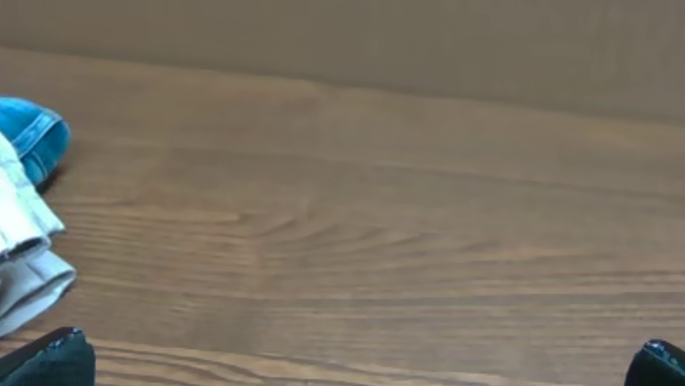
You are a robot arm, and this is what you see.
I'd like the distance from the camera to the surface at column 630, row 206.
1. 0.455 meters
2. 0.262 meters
1
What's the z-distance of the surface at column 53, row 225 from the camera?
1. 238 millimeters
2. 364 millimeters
2
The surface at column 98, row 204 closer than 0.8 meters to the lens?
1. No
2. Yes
2
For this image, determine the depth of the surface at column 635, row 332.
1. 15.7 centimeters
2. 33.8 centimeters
2
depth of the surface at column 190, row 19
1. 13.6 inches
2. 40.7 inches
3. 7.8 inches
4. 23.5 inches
4
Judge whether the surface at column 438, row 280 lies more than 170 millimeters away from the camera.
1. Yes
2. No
1
